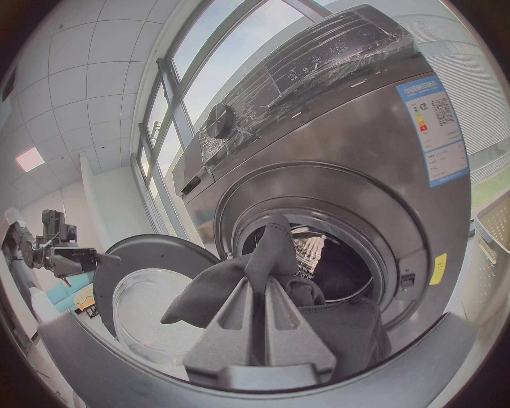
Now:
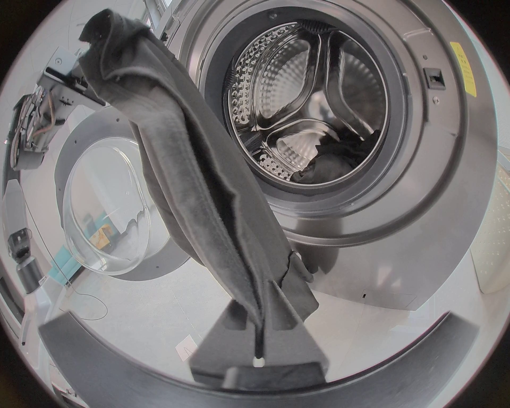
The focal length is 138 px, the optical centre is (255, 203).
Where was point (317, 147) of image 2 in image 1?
[323, 250]
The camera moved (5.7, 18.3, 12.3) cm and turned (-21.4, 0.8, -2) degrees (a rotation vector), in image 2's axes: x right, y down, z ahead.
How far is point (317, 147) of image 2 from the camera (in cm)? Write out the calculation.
Same point in image 1: (323, 250)
Lens distortion: too large to triangulate
Depth by eye ≈ 40.6 cm
